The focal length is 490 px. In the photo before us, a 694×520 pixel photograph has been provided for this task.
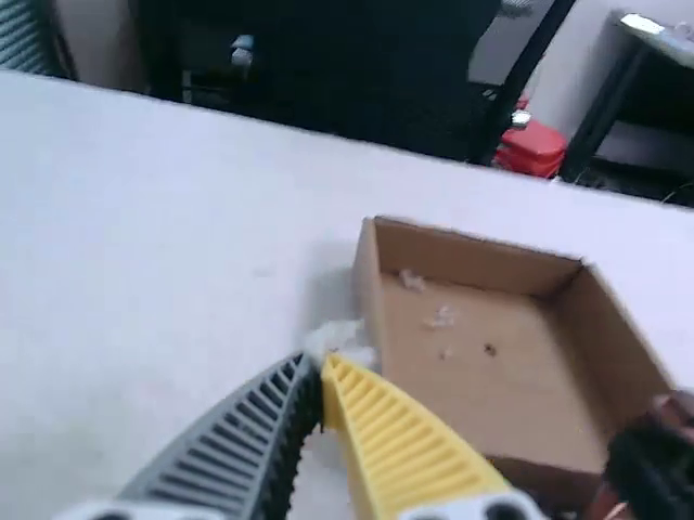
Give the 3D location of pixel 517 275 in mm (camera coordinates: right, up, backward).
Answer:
(131, -10, -376)

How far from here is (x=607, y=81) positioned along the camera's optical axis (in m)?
2.000

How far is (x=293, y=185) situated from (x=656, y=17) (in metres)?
1.999

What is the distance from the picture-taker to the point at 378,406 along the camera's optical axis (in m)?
0.109

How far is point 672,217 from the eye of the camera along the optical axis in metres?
0.572

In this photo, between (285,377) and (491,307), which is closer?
(285,377)

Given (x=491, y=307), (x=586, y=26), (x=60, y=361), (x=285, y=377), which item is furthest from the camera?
(x=586, y=26)

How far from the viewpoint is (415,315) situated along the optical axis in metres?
0.346

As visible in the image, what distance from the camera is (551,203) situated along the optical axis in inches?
20.98

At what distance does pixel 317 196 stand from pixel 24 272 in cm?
23.8

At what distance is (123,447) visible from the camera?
23.3cm

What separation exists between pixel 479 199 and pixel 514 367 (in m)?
0.229

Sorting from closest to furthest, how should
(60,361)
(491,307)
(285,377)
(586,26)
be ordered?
1. (285,377)
2. (60,361)
3. (491,307)
4. (586,26)

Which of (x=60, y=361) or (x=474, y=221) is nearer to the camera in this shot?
(x=60, y=361)

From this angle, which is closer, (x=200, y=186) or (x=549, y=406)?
(x=549, y=406)

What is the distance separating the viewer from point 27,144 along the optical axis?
1.415ft

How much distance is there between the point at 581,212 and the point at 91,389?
487mm

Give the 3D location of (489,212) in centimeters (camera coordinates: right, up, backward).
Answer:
(14.2, 4.9, -48.9)

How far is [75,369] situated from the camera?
0.861ft

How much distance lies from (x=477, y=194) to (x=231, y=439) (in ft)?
1.521

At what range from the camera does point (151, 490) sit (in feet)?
0.266

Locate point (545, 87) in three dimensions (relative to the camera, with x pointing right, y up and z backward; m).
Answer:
(0.828, 0.731, -2.051)

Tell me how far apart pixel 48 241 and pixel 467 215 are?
0.356 meters
